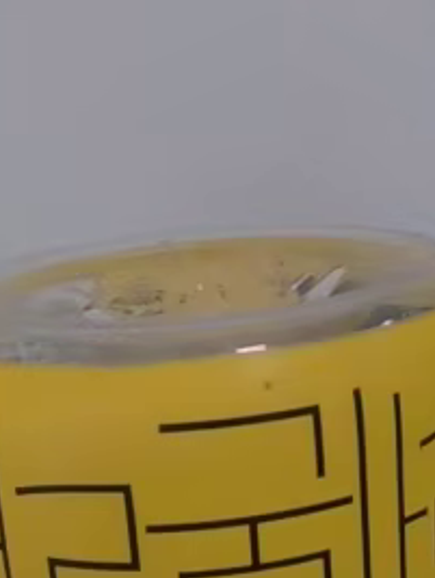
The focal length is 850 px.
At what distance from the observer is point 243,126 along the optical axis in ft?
1.24

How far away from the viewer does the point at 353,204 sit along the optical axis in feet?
1.31

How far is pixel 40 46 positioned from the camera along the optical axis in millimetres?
348

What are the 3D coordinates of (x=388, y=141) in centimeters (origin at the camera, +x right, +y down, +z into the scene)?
(8.0, -6.9, 39.5)

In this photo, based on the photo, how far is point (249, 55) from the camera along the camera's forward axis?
370 millimetres

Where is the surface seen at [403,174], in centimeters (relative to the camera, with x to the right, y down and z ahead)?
(8.8, -5.4, 40.0)

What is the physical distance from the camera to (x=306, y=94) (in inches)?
14.97

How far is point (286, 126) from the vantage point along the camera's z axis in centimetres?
38.1

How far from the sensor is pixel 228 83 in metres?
0.37

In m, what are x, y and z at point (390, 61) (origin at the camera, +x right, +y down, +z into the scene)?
(0.079, -0.104, 0.386)

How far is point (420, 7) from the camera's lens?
0.38 m

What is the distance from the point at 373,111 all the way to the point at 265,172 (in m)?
0.06

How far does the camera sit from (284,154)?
38.4 centimetres
